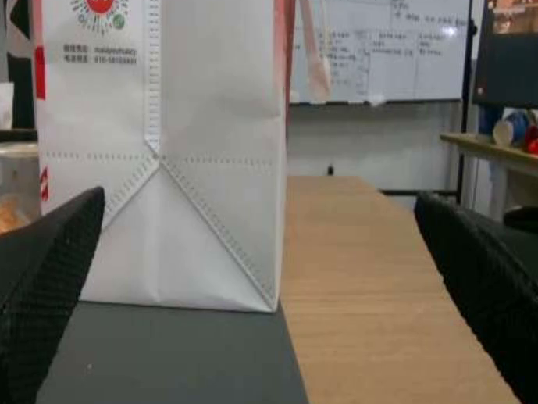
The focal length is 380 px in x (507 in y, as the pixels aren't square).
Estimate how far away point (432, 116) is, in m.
2.89
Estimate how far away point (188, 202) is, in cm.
30.8
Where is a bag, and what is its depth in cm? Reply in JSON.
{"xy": [163, 1], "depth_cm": 29.1}
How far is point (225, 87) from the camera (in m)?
0.29
